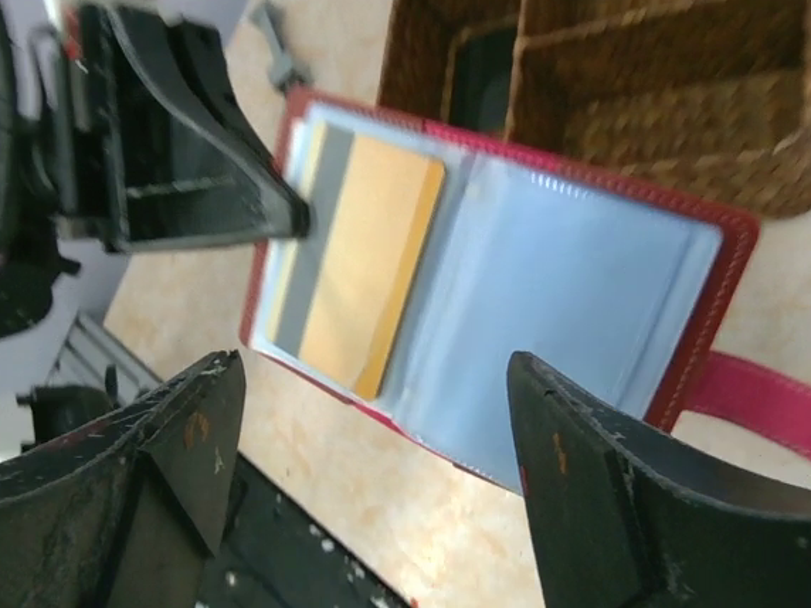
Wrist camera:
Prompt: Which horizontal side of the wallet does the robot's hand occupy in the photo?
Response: left

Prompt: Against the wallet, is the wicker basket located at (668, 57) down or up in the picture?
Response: up

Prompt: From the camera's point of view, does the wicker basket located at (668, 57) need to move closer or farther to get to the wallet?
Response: closer

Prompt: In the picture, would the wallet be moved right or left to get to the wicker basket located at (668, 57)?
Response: right

